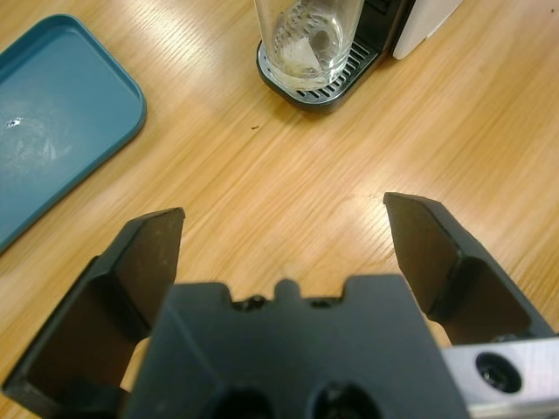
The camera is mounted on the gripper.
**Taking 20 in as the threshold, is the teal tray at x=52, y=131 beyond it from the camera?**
no

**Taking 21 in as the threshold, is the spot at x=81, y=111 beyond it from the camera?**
no

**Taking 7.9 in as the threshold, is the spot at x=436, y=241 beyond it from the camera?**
no

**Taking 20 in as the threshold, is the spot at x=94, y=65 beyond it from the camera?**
no

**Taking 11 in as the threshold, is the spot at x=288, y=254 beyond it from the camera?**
no

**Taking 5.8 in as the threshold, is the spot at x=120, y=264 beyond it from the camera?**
no

